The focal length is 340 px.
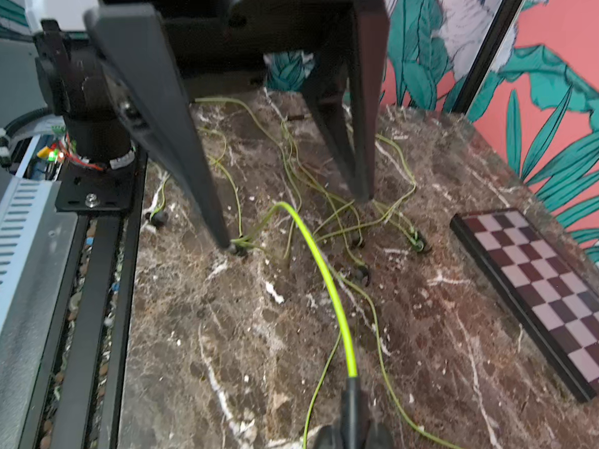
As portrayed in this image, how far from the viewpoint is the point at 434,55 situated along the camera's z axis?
795 millimetres

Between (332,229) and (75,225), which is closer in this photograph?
(75,225)

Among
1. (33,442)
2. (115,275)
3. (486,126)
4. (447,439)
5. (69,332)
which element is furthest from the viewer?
(486,126)

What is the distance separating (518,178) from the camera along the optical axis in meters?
0.67

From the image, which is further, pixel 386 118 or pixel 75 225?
pixel 386 118

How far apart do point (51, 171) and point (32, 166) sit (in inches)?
0.88

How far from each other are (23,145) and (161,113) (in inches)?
18.00

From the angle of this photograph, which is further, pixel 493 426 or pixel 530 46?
pixel 530 46

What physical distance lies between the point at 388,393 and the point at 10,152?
0.51 m

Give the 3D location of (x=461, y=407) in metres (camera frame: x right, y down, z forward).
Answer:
(0.170, 0.178, 0.326)

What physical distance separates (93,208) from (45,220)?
1.74 inches

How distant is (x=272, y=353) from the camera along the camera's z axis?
34.1cm

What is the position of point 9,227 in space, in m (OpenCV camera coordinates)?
(-0.290, 0.005, 0.397)

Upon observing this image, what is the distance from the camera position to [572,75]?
613 millimetres

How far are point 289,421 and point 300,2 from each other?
291 millimetres

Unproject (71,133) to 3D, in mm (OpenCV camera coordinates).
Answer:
(-253, -94, 438)

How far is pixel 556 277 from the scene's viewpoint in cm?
44.3

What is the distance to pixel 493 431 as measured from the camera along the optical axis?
313mm

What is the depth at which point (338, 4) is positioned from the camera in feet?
0.49

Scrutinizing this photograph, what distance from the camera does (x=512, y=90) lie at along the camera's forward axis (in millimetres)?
742

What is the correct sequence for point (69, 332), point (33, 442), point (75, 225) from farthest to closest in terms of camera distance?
point (75, 225), point (69, 332), point (33, 442)

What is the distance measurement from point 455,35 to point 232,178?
2.066ft

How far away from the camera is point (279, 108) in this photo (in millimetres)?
677
